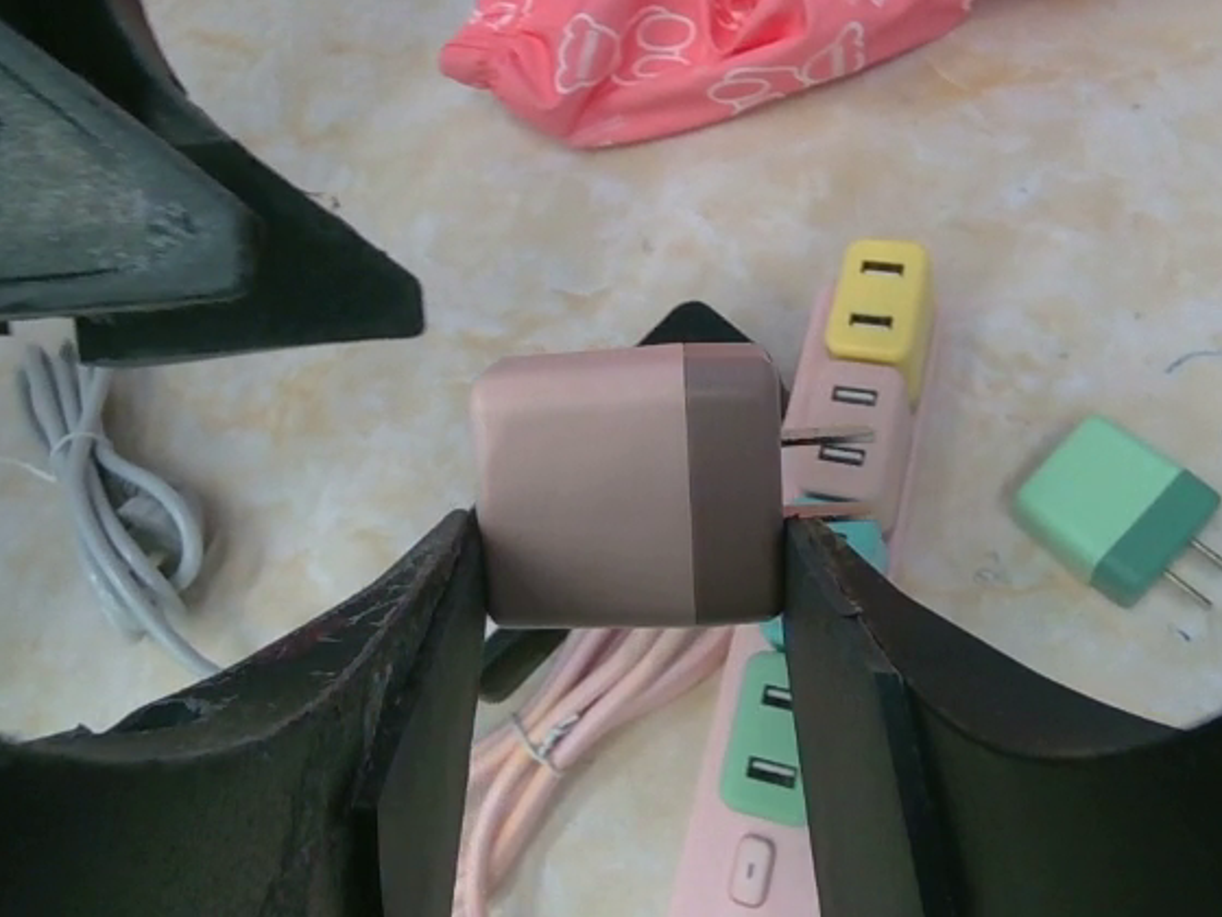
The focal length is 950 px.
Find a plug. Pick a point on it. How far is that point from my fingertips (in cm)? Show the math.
Where the fingertips would meet: pixel (647, 534), depth: about 14.9 cm
Plug: pixel (1111, 505), depth: about 28.0 cm
Forward = object depth - fingertip depth = 28.0 - 14.9 = 13.1 cm
Right of the fingertips: about 13.5 cm
Down from the fingertips: about 1.0 cm
Distance = sqrt(forward^2 + right^2 + down^2) = sqrt(13.1^2 + 13.5^2 + 1.0^2) = 18.8 cm
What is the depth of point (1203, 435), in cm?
30.5
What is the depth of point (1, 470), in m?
0.452
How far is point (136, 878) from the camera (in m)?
0.049
